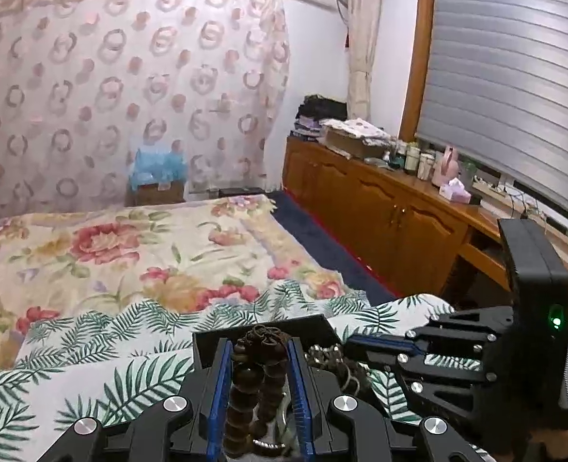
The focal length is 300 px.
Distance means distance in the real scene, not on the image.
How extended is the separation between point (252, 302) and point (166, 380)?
0.524 meters

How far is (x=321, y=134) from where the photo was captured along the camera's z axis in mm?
2036

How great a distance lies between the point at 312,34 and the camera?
1.959 m

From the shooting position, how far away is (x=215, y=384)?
84 mm

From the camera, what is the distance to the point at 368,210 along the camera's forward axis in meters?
1.662

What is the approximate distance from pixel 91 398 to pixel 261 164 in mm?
2126

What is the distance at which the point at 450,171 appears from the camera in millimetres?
1435

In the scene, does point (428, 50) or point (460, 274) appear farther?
point (428, 50)

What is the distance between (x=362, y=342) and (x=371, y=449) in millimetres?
148

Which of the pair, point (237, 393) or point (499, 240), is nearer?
point (237, 393)

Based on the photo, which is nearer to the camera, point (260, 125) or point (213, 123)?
point (213, 123)

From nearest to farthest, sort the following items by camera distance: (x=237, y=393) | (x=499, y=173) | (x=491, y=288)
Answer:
(x=237, y=393)
(x=491, y=288)
(x=499, y=173)

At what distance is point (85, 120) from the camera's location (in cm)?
147.1

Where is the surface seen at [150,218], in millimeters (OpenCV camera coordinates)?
(-548, -65, 1153)

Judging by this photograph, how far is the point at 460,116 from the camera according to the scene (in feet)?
5.013

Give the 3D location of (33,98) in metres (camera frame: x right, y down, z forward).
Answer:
(-1.474, -0.891, 1.203)

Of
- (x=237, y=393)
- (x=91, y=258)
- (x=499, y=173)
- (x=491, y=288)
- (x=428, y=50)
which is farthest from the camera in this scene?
(x=428, y=50)

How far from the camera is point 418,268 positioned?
1399mm

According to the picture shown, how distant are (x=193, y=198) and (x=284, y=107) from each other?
0.973 meters

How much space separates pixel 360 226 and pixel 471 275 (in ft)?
2.320

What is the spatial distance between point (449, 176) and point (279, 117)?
130.8 centimetres

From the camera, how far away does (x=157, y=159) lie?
5.963 feet

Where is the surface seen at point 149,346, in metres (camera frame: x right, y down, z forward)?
(-0.284, 0.238, 0.547)
